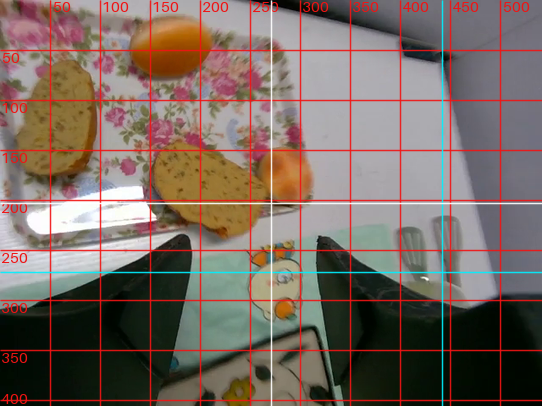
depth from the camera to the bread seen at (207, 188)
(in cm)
31.4
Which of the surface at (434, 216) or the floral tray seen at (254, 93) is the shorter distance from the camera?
floral tray seen at (254, 93)
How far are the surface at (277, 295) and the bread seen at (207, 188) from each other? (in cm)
14.6
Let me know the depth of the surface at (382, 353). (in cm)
6.3
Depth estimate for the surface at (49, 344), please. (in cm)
5.2
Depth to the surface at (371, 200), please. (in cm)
47.0
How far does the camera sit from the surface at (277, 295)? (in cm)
36.9
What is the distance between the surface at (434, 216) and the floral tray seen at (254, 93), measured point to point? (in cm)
35.7
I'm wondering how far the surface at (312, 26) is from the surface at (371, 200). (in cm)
26.1
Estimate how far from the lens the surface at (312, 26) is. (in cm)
47.0
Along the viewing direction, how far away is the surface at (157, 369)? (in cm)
10.1
